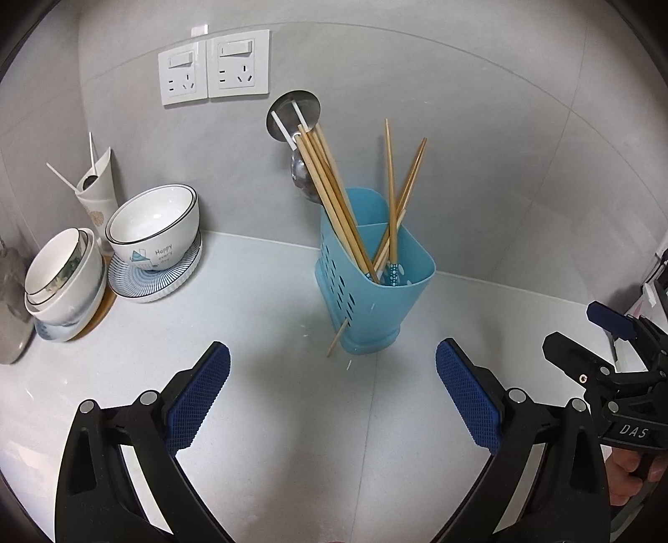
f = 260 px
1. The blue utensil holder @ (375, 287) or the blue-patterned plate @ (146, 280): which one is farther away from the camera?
The blue-patterned plate is further away.
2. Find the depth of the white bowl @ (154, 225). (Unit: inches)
About 13.8 in from the camera.
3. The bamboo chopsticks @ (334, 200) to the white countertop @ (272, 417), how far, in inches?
That's roughly 9.3 in.
